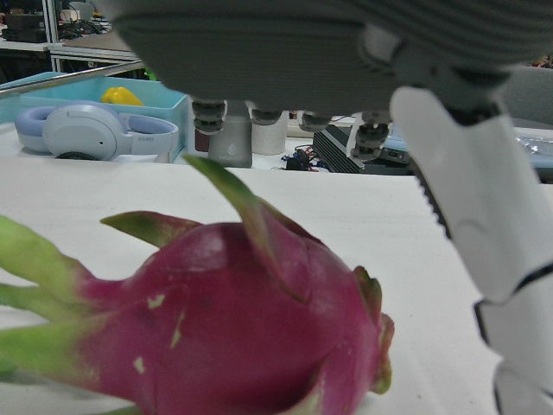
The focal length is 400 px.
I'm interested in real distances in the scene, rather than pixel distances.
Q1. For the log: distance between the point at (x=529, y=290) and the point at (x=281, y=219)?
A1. Straight line: 12.8 cm.

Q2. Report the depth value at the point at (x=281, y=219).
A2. About 19.5 cm.

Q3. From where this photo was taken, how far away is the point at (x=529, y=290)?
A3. Its depth is about 7.6 cm.

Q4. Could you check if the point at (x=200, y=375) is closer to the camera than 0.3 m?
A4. yes

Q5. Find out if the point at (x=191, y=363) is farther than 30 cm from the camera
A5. no

